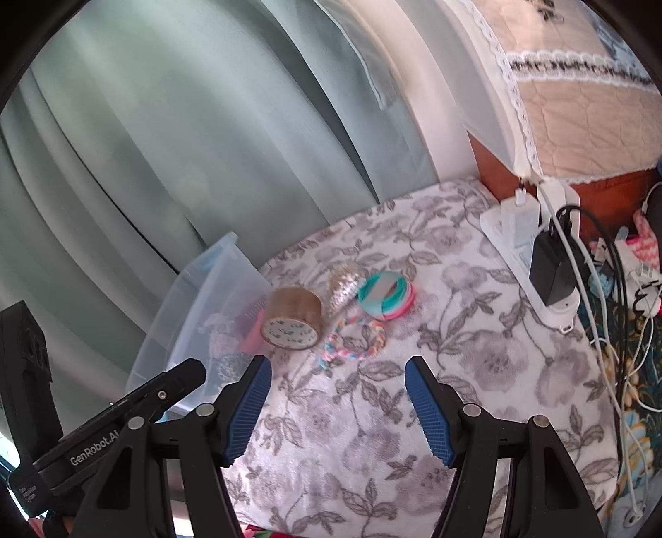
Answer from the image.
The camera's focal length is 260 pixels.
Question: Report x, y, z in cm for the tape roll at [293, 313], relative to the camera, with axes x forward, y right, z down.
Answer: (32.1, -5.4, 2.7)

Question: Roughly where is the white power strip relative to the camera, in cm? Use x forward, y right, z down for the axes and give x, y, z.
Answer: (27.9, 20.4, -9.4)

